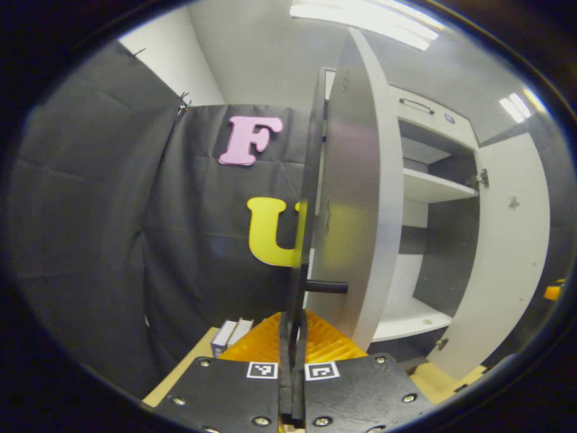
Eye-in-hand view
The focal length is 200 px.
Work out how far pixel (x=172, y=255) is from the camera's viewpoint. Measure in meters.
roughly 0.783 metres
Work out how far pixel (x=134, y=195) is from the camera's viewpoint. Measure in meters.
roughly 0.654 metres
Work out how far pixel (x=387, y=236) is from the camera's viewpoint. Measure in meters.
roughly 0.101 metres
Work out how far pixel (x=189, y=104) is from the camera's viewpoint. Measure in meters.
roughly 0.970 metres
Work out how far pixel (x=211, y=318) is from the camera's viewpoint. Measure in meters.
roughly 0.799 metres
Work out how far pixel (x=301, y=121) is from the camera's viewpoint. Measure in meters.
roughly 0.946 metres
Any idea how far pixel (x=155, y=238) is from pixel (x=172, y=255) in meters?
roughly 0.134 metres
